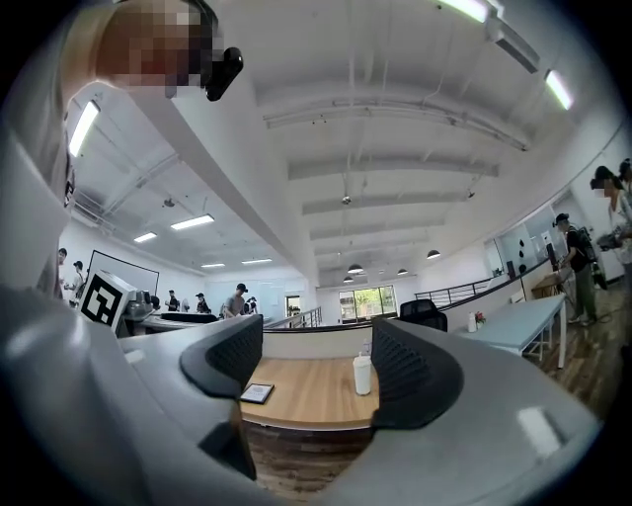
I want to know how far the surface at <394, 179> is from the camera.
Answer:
324.7 centimetres
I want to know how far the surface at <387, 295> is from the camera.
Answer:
584.8 centimetres
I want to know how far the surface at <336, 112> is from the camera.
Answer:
159.6 centimetres
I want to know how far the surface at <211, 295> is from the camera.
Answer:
555.8 centimetres
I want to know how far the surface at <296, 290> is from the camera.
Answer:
579.5 centimetres
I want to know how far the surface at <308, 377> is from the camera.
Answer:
81.5 centimetres
